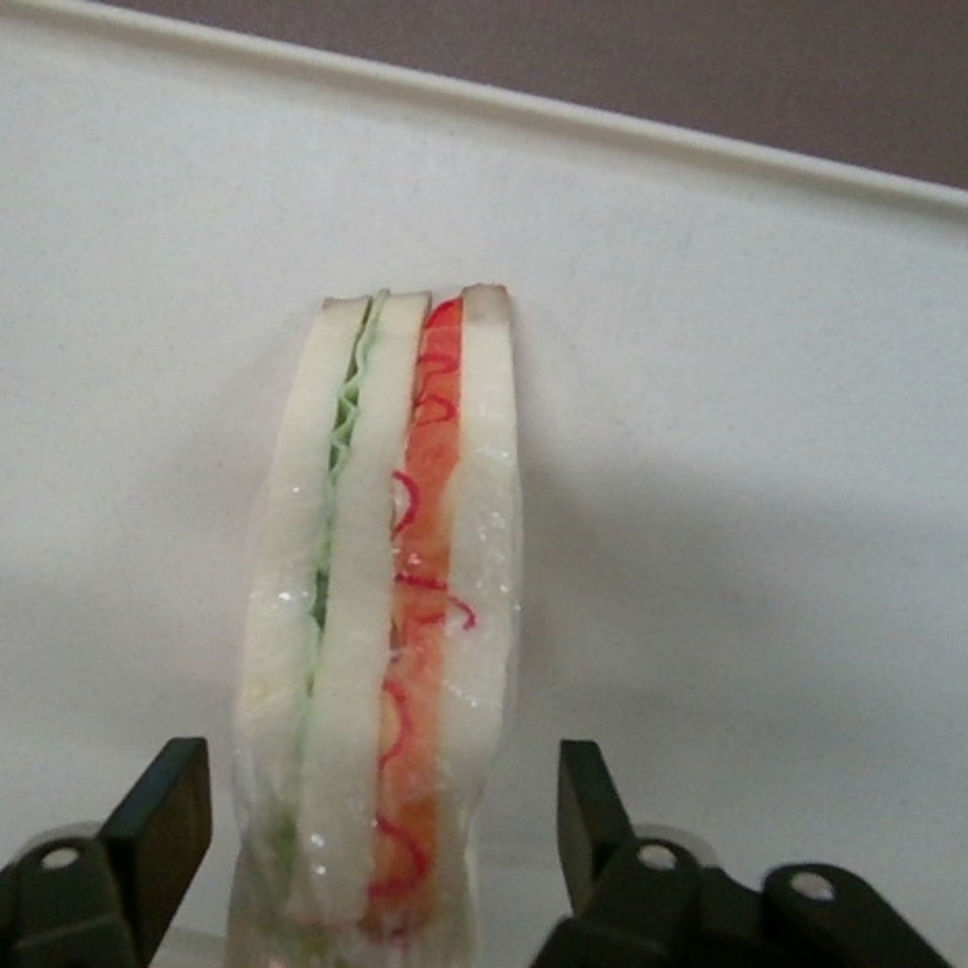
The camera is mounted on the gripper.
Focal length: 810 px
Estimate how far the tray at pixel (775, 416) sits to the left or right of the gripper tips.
Right by 9.5 cm.

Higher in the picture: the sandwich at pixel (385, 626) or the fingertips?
The sandwich at pixel (385, 626).

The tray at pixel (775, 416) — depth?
20.3 cm.

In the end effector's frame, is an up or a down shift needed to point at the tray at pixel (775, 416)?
Up.

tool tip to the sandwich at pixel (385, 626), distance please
3.4 cm.

